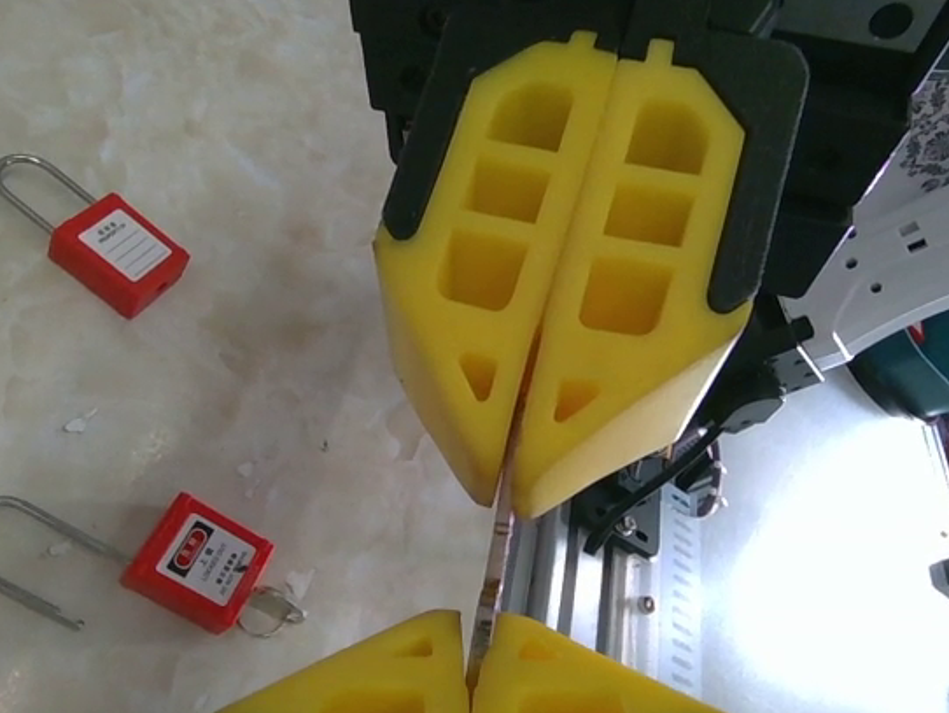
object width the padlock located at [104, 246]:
1.5 in
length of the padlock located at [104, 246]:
3.8 in
